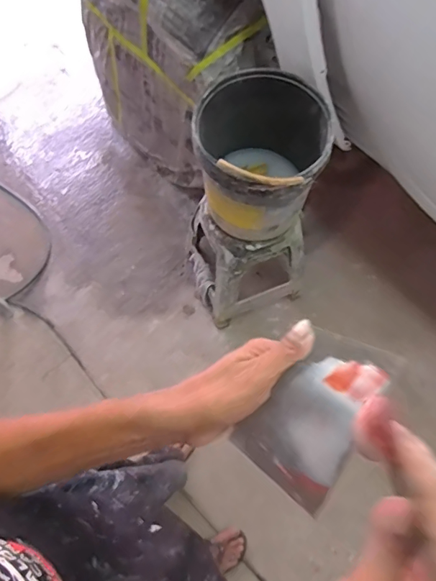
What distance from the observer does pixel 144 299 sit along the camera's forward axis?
1.667 m

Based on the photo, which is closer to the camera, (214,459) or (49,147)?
(214,459)

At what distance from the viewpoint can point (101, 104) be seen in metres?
1.877

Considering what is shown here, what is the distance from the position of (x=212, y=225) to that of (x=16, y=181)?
985 mm

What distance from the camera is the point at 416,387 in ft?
4.798

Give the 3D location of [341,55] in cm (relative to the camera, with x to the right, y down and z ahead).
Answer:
(27.3, -52.1, 100.7)

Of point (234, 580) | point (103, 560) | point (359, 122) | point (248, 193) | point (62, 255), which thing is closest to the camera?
point (103, 560)

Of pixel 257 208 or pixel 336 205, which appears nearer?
pixel 257 208

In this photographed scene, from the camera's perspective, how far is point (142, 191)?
1795 mm

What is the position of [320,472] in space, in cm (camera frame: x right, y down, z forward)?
(8.5, 15.1, 37.6)

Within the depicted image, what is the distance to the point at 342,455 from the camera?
379 millimetres

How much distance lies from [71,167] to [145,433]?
1.647m

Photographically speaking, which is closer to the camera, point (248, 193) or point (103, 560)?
point (103, 560)

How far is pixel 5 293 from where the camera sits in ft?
5.480

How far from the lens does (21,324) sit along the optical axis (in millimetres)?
1600

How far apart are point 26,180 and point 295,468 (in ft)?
5.683

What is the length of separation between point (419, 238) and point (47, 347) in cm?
136.5

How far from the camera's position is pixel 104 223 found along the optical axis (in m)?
1.770

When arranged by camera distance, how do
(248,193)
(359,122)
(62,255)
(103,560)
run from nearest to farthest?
(103,560) → (248,193) → (359,122) → (62,255)

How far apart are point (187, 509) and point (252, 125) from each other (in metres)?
1.166

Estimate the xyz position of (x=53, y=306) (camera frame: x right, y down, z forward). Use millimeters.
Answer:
(-588, 58, 1627)

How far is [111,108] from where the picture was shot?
1738 millimetres

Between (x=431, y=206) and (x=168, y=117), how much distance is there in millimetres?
886
